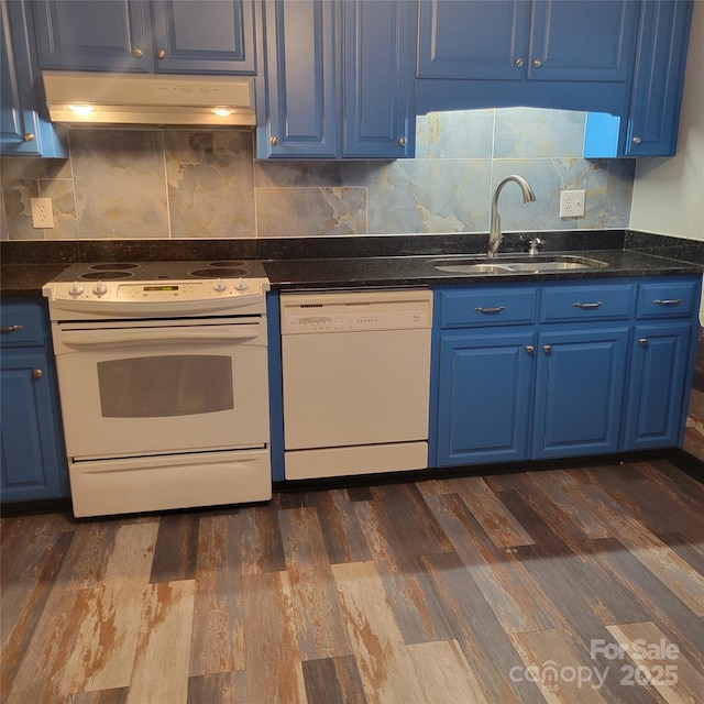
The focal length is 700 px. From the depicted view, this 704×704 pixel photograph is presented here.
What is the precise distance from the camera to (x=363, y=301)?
2.68 m

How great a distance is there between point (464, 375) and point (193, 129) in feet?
5.04

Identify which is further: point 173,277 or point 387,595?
point 173,277

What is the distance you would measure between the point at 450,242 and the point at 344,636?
189cm

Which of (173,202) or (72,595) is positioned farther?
(173,202)

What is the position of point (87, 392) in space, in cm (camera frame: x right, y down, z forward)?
(-95, 14, 252)

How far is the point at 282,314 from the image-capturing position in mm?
2633

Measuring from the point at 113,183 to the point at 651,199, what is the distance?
244cm

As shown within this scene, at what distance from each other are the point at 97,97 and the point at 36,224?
702 millimetres

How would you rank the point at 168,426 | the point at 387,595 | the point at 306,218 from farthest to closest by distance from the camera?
1. the point at 306,218
2. the point at 168,426
3. the point at 387,595

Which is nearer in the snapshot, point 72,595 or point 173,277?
point 72,595

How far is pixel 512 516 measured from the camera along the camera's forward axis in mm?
2689

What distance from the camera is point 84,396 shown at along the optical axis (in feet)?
8.27

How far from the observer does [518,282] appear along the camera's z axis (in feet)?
9.16

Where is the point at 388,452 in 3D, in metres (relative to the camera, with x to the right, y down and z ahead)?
(0.15, 0.41, 2.87)

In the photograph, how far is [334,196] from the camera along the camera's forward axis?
314 cm

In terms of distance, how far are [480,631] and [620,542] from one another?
77 cm

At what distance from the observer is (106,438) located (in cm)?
257

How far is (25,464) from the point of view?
2.60 metres

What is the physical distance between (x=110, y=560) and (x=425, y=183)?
6.73 feet

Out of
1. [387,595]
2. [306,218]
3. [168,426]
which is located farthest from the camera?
[306,218]

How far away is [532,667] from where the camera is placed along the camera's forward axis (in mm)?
1888

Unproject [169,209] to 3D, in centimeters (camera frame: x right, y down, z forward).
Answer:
(-79, -62, 302)
